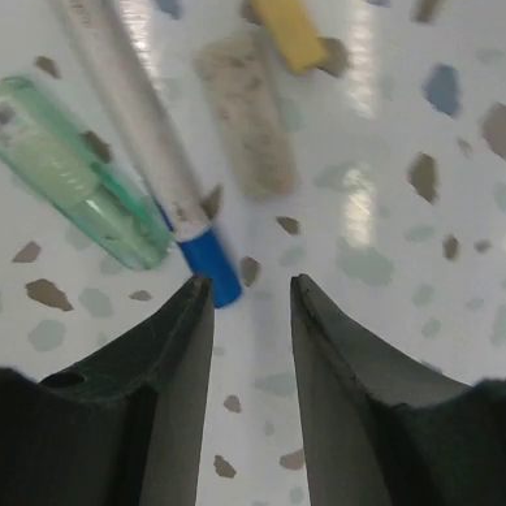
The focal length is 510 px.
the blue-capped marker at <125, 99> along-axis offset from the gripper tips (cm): 6
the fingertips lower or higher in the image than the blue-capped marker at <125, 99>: lower
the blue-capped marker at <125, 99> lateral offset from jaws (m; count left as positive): 0.04
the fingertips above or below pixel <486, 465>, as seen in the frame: above
